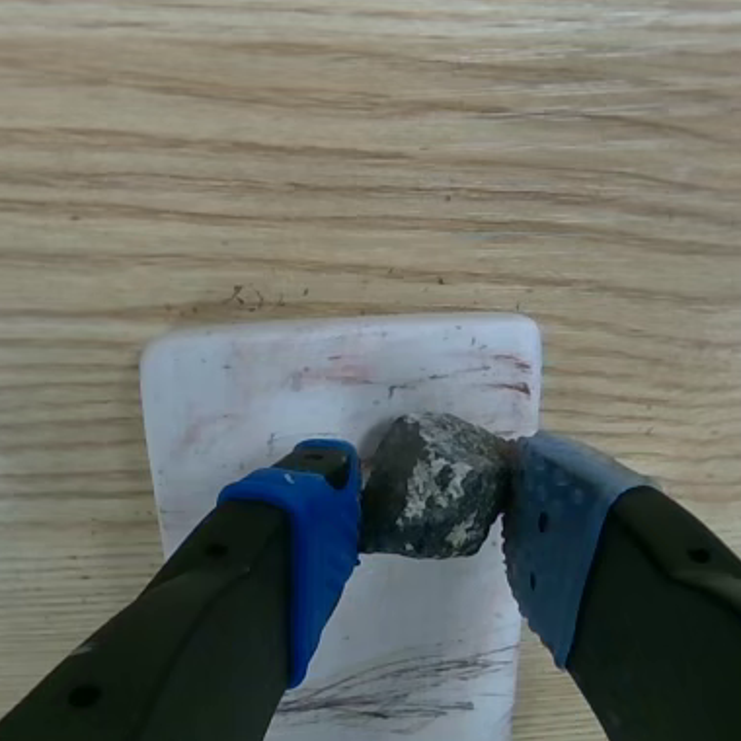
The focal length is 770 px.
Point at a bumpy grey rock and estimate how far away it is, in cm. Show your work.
Pixel: (437, 484)
Opposite edges: (367, 483), (508, 488)
Apparent size = sqrt((508 - 367)^2 + (488 - 483)^2) = 141 px
Physical size: about 2.3 cm
Distance = focal length * physical size / apparent size = 770 * 2.3 / 141 = 12.6 cm
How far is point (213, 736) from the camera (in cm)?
8.8
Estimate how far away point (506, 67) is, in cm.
11.1
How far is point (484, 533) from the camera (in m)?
0.132
